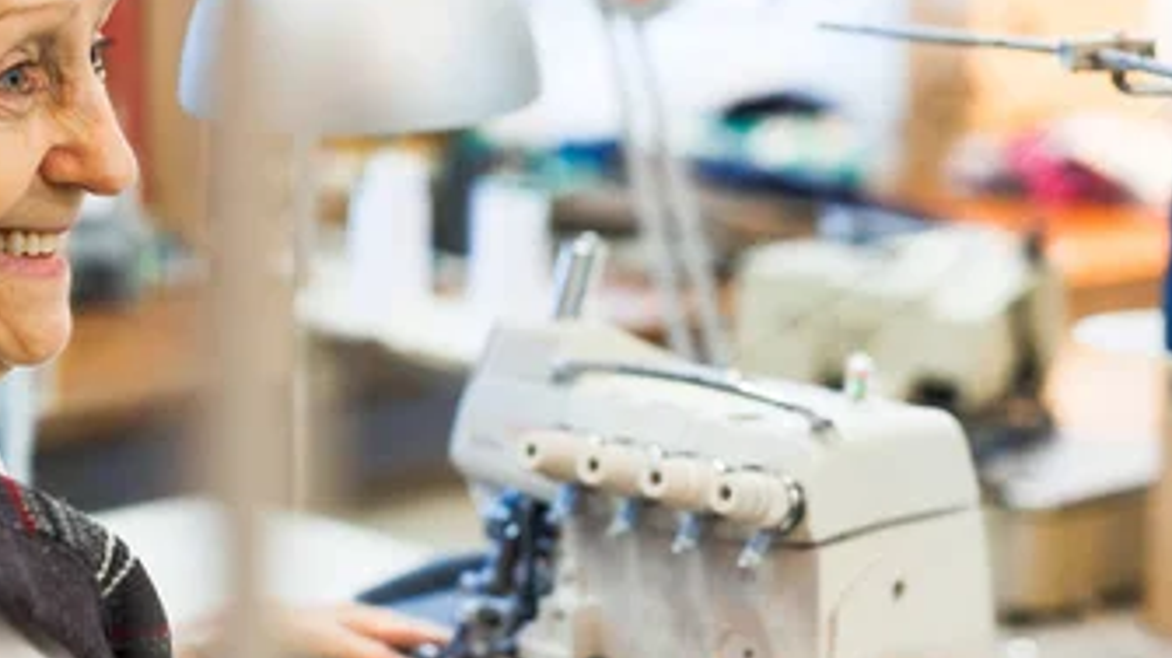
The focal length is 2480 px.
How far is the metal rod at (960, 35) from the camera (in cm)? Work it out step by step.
Opposite edges: (818, 26), (1063, 48)
Real size: about 16.4 cm
Size in the image = sqrt((1063 - 818)^2 + (48 - 26)^2) = 246 px
Distance = focal length * real size / size in the image = 2480 * 16.4 / 246 = 165.3 cm
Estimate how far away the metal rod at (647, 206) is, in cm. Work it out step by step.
Opposite edges: (623, 15), (679, 353)
Real size: about 29.6 cm
Size in the image = sqrt((679 - 623)^2 + (353 - 15)^2) = 343 px
Distance = focal length * real size / size in the image = 2480 * 29.6 / 343 = 214.0 cm
